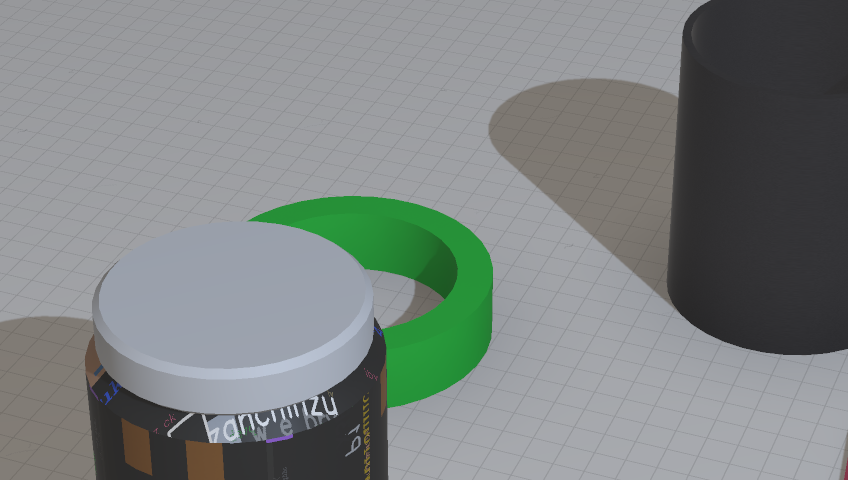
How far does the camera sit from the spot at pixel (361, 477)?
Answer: around 63.1 cm
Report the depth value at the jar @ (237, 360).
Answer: around 59.8 cm
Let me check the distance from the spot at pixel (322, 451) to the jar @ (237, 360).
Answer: around 3.6 cm
